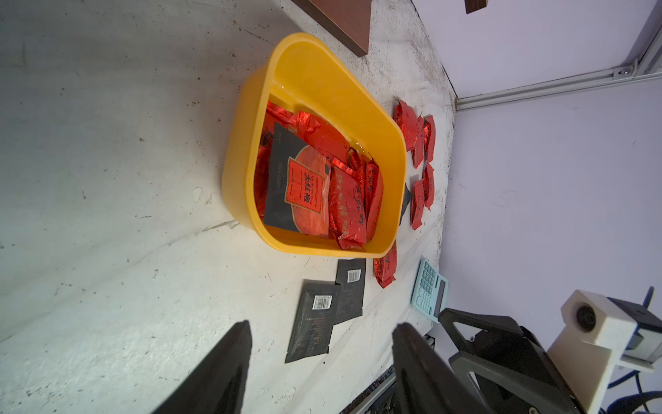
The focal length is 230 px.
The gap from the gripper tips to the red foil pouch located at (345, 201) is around 17.2 cm.
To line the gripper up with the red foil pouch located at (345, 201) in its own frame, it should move 2.3 cm to the right and 2.6 cm down.
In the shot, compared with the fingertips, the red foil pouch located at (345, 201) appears higher.
